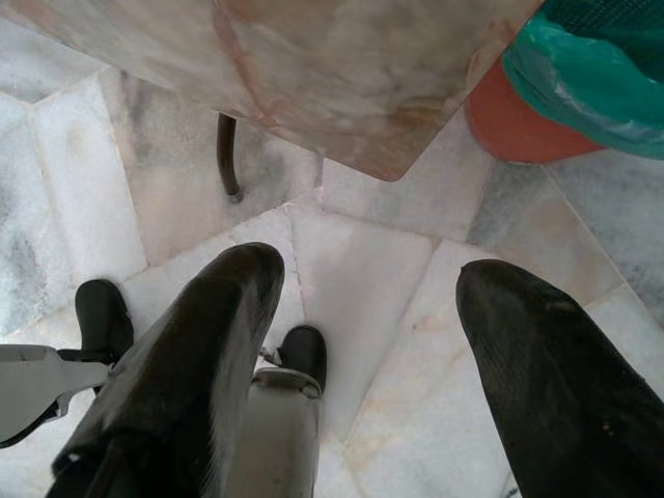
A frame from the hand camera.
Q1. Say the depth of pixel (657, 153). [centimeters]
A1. 38.4

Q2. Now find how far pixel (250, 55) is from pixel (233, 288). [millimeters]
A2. 222

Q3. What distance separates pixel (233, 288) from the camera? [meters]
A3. 0.075

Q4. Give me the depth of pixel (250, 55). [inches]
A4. 10.1

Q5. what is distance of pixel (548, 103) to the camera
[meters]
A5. 0.396

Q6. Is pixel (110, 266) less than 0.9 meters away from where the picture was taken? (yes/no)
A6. yes

